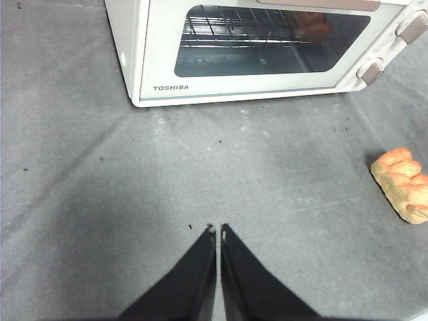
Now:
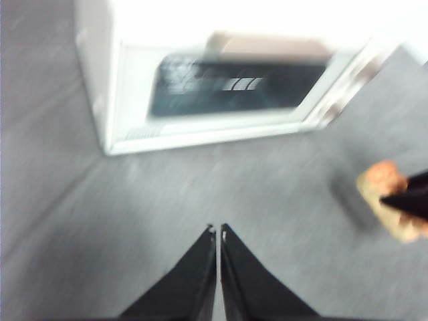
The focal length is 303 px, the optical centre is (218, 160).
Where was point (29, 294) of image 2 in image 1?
[60, 240]
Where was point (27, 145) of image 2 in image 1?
[56, 97]
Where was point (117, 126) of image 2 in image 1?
[144, 79]
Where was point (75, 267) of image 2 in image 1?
[104, 217]
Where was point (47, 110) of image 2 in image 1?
[75, 62]
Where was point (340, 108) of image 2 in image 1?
[383, 68]
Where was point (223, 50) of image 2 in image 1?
out of view
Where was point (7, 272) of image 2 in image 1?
[40, 218]
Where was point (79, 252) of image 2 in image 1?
[107, 203]
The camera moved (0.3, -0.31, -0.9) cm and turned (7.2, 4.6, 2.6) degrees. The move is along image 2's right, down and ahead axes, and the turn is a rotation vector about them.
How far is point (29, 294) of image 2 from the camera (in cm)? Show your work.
In image 1: (60, 240)
Lens distortion: small
Corrected for the turn = (60, 240) rotated by (-7.2, -4.6, -2.6) degrees = (25, 296)
Parallax in x = 25 - 29 = -4 px, too small to triangulate
Depth by eye ~ 27.1 cm
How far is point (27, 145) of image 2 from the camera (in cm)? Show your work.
In image 1: (56, 97)
Lens distortion: small
Corrected for the turn = (56, 97) rotated by (-7.2, -4.6, -2.6) degrees = (24, 142)
Parallax in x = 24 - 27 = -3 px, too small to triangulate
Depth by eye ~ 35.2 cm
